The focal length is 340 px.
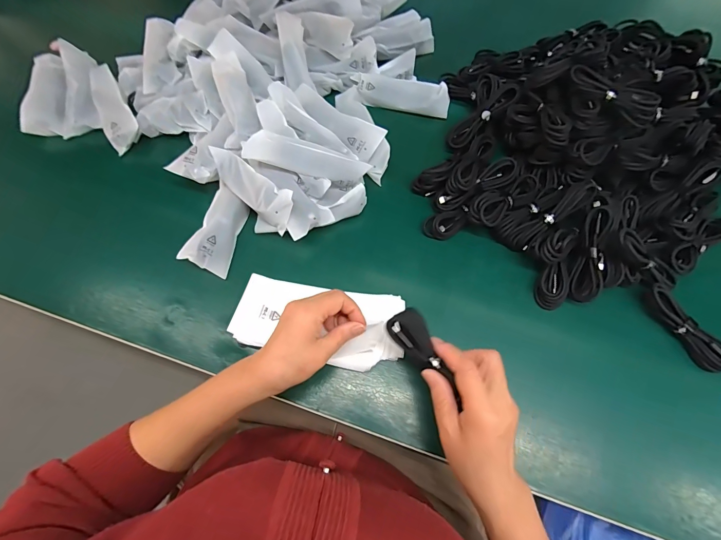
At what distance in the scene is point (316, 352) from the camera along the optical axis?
32.1 cm

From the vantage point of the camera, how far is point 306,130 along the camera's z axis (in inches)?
18.15

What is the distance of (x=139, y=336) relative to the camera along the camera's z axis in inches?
15.84

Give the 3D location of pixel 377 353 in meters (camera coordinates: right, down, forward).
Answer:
(0.019, 0.092, 0.376)

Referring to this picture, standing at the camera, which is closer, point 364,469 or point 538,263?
point 364,469

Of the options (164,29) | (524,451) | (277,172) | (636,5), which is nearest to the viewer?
(524,451)

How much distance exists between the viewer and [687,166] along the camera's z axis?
43.3 centimetres

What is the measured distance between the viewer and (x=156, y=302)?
42.2 centimetres

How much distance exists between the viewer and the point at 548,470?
0.355m

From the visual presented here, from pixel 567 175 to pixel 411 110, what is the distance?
9.46 inches

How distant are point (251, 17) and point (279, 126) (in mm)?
242

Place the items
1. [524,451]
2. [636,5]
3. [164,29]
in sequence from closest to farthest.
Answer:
[524,451] → [164,29] → [636,5]

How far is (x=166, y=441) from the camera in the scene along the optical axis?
296 mm

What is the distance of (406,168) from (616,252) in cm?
28.6

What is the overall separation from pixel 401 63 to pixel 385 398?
48.5cm

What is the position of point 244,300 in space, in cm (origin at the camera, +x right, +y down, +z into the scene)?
(-13.3, 3.5, 39.0)

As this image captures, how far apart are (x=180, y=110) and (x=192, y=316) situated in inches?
11.80

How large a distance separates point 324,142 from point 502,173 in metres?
0.242

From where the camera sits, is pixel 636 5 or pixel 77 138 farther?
pixel 636 5

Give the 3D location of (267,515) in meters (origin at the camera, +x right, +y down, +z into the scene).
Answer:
(-0.057, 0.151, 0.209)

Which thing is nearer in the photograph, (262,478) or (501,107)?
(262,478)

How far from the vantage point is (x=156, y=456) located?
292 millimetres

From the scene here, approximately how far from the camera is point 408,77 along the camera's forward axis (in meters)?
0.530
